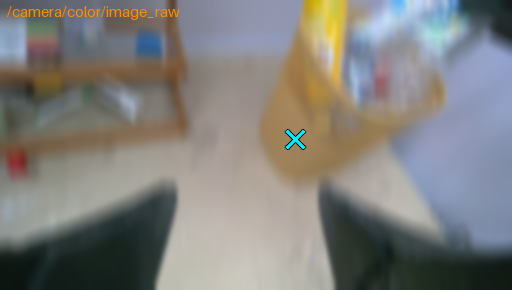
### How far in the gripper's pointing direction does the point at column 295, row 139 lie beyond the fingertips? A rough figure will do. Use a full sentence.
Ignoring sideways offset, the point at column 295, row 139 is ahead of the fingertips along the approach axis by 26 cm.

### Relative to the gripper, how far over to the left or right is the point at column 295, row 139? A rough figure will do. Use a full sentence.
For the fingers to line up with the point at column 295, row 139, the hand should shift 8 cm right.

